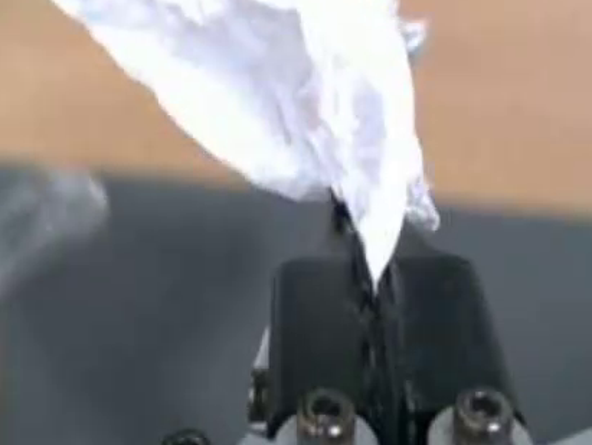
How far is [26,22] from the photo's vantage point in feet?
1.19

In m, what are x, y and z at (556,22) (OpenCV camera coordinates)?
(0.160, -0.092, 0.430)

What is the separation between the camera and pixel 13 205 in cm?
27.8

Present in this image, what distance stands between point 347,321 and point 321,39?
0.04m

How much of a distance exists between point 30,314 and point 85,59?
131 millimetres

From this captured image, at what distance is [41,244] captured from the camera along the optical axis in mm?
268

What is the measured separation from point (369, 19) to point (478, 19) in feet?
1.00

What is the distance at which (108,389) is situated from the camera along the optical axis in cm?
23.1

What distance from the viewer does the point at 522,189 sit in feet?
1.05

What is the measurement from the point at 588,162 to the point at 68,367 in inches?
9.88

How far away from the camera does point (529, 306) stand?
0.28 meters

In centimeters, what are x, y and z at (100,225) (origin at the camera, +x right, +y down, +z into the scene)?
(-7.7, 0.1, 27.7)

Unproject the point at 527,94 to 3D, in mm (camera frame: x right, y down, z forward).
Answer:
(124, -51, 374)

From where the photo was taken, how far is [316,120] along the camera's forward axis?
134 millimetres

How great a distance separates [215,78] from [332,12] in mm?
25

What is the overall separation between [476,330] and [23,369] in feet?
0.56

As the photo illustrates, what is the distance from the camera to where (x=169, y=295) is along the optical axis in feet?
0.85

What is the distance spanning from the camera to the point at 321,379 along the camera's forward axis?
10.6 cm
